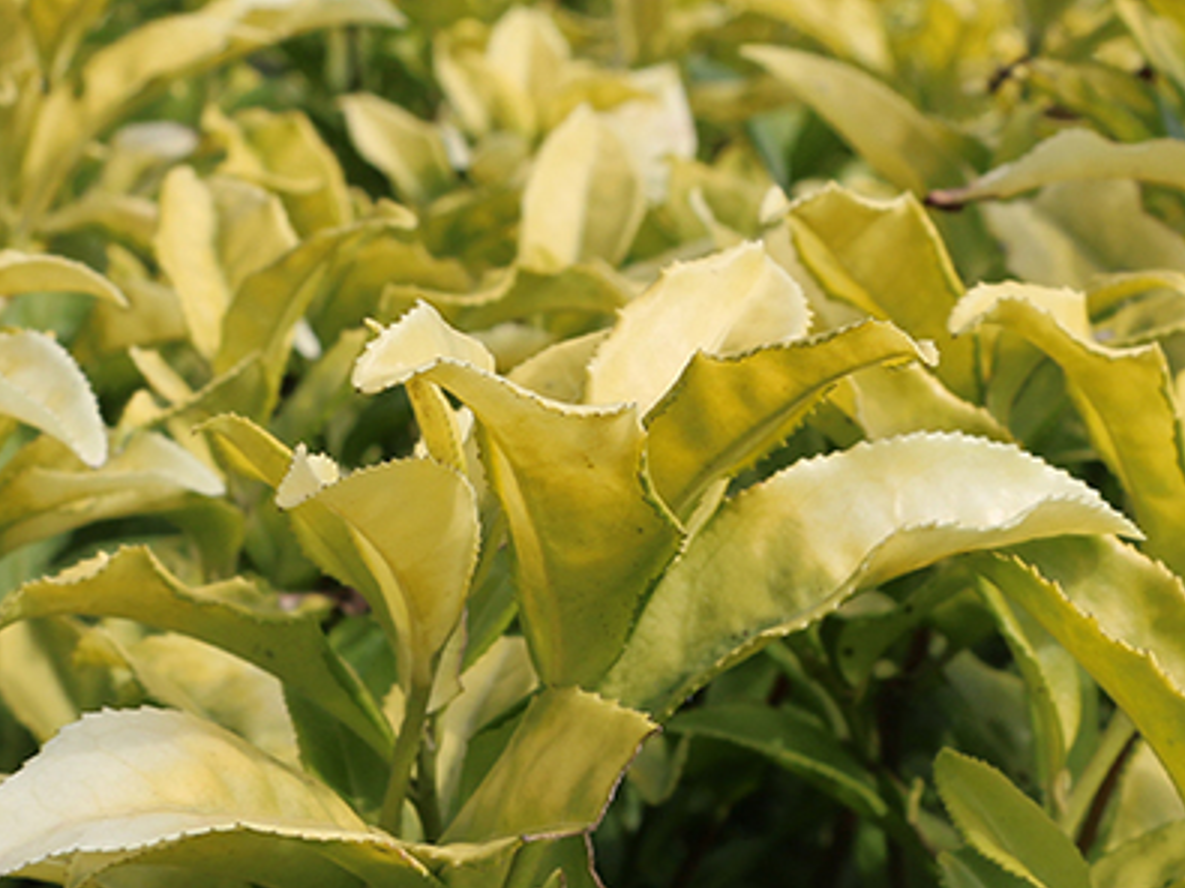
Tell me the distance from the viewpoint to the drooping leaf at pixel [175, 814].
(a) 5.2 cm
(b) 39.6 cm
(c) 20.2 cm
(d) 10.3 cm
(b) 39.6 cm
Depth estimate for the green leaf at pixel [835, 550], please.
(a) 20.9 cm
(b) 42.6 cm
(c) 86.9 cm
(b) 42.6 cm
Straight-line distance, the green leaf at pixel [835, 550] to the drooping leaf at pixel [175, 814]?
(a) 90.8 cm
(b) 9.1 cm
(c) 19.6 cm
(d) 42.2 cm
(b) 9.1 cm
